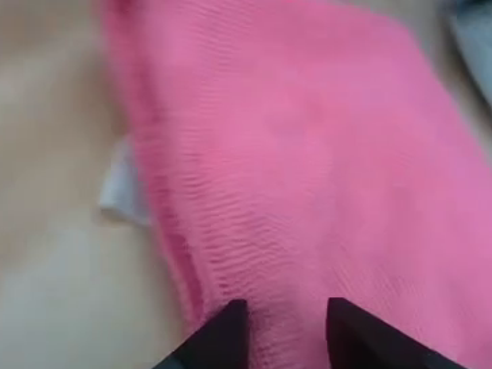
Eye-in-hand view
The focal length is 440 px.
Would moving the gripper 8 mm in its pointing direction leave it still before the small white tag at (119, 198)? yep
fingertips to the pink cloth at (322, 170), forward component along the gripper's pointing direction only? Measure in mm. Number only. 48
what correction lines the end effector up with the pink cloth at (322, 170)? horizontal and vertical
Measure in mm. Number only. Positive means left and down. (-16, -28)
